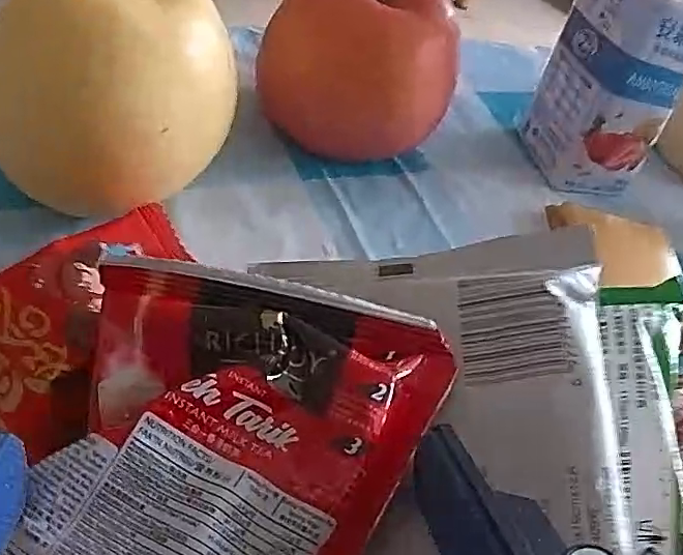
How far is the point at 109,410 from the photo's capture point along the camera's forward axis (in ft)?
0.395

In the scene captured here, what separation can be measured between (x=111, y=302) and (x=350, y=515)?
2.71 inches

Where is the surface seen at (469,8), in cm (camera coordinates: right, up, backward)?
(33.4, 65.0, -145.2)

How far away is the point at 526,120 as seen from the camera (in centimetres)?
28.2

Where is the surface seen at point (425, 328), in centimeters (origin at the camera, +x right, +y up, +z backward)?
(1.8, -1.1, -13.5)

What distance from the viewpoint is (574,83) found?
243 millimetres

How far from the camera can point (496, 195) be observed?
0.249 m

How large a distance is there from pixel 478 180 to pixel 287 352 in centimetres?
15.0

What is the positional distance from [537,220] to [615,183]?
5.2 cm

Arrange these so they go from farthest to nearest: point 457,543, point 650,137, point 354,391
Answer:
point 650,137, point 354,391, point 457,543

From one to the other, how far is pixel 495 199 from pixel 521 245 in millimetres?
86

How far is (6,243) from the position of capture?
17.3 centimetres

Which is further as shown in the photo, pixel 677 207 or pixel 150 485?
pixel 677 207

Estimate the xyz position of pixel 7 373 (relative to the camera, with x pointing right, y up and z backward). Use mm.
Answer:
(-76, -22, -130)

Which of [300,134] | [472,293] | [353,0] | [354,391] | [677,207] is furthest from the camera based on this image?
[677,207]

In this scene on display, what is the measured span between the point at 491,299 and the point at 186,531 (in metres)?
0.085

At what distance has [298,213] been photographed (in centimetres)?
21.2

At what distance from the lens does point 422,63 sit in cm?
20.7

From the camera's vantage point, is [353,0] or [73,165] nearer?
[73,165]

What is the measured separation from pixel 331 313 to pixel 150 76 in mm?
77

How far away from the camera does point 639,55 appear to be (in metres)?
0.216

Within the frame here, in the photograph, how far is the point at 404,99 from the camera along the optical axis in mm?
210

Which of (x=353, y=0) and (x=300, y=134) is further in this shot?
(x=300, y=134)
